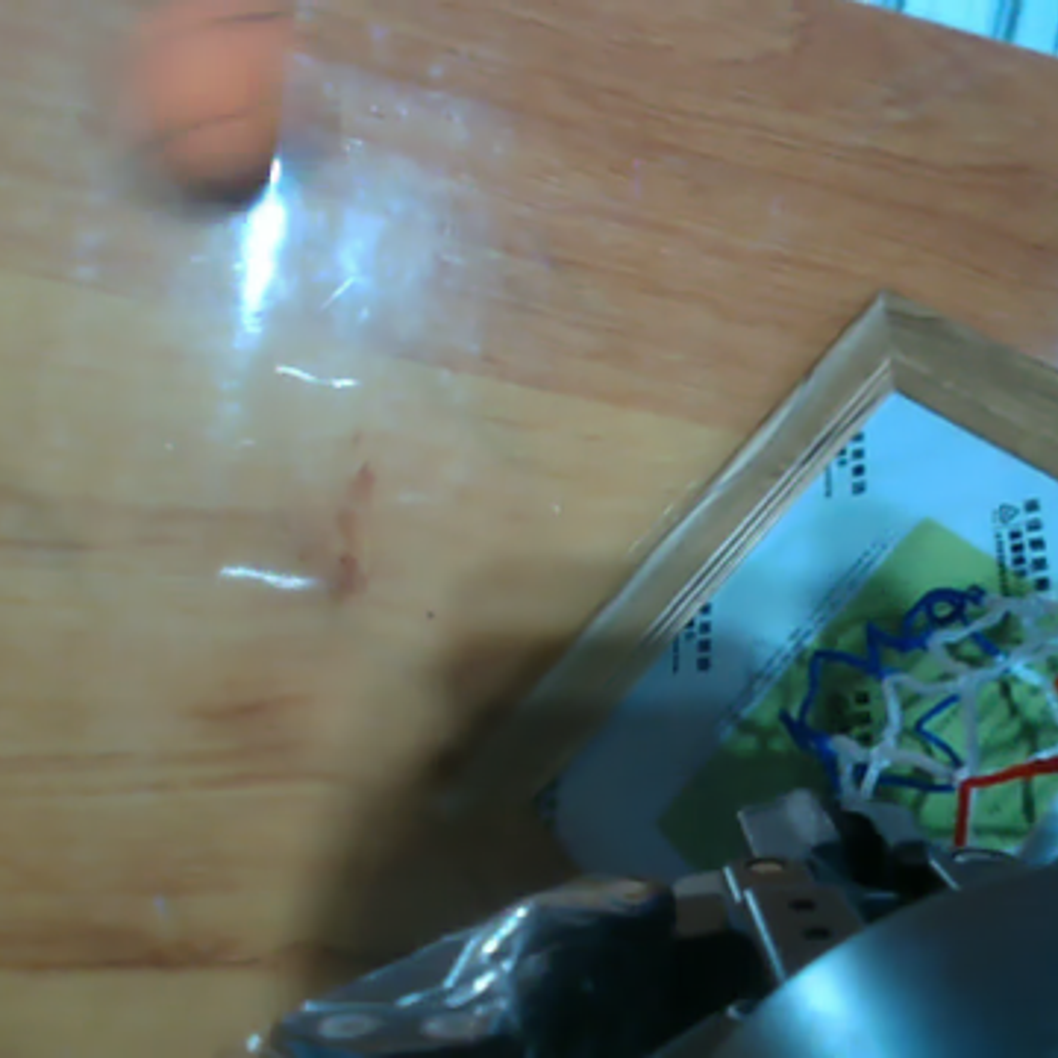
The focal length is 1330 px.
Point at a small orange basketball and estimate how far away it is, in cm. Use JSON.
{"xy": [233, 116], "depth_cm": 46.1}
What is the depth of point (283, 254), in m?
0.467
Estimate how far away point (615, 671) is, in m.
0.475
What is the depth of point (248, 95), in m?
0.461
